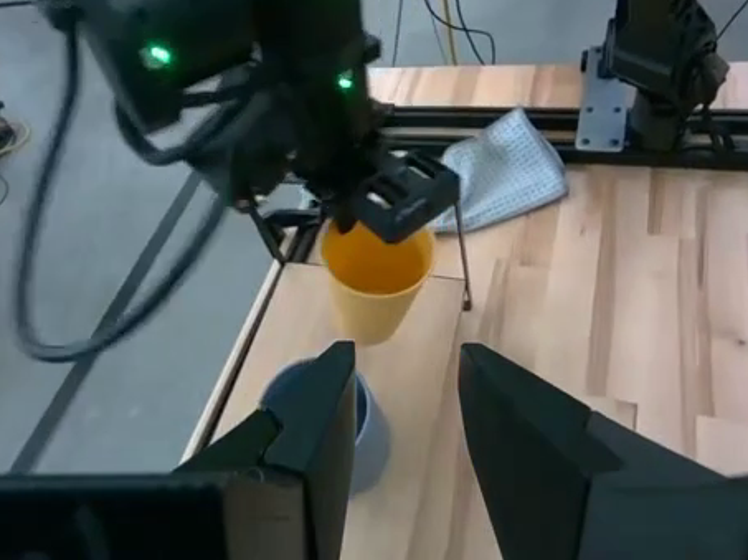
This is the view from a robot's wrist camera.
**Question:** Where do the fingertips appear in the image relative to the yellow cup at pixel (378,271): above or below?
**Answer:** below

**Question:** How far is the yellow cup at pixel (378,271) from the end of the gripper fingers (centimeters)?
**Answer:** 28.8 cm

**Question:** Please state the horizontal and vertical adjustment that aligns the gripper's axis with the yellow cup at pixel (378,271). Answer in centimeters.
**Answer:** right by 0.3 cm, then down by 8.0 cm

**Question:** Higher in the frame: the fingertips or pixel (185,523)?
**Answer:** the fingertips

